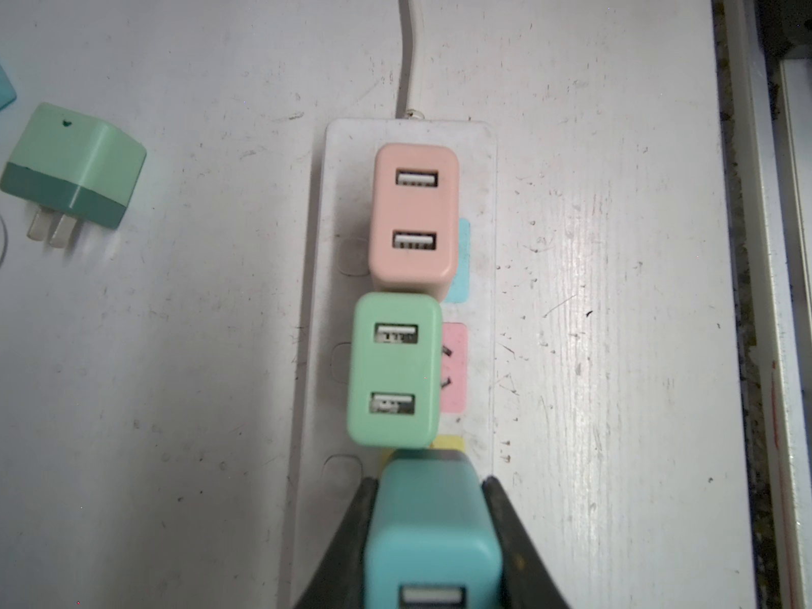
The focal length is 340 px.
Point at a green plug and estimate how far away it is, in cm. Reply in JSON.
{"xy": [73, 166], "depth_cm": 15.8}
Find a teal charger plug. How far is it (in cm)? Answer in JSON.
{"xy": [432, 552], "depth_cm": 6.4}
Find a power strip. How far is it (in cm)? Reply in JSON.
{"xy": [337, 462], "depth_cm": 13.7}
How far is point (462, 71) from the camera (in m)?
0.188
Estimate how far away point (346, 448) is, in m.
0.138
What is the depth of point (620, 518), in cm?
16.1
